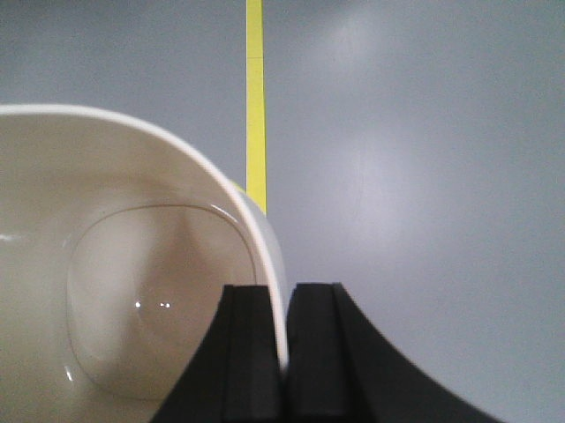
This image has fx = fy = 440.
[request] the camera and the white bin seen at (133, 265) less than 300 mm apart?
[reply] Yes
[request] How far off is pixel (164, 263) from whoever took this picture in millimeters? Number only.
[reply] 185
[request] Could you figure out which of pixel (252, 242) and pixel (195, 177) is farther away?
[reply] pixel (252, 242)
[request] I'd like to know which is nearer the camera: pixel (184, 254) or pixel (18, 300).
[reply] pixel (18, 300)
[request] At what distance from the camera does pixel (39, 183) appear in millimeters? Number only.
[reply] 146
